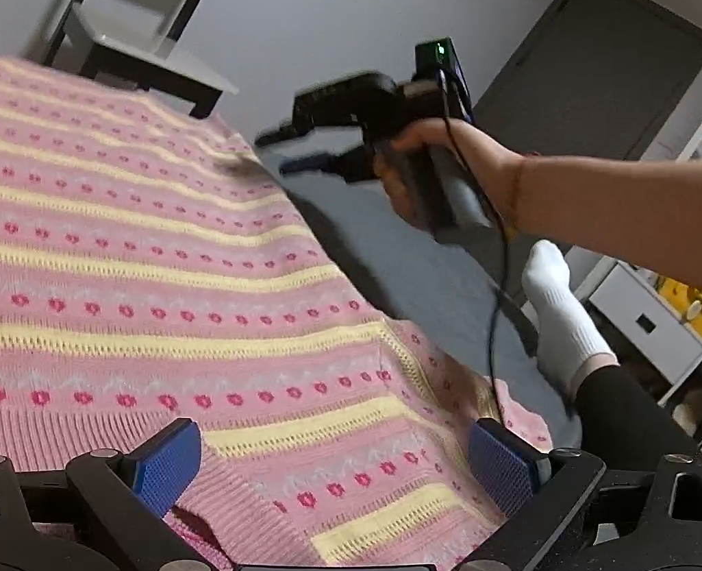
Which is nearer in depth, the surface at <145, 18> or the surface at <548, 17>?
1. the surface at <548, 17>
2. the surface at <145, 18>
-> 2
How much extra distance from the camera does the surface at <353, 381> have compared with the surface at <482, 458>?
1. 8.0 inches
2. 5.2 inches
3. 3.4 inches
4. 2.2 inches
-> 2
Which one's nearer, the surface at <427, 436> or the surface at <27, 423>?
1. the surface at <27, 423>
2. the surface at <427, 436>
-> 1
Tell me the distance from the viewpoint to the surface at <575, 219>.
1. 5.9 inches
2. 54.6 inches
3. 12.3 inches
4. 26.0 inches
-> 3
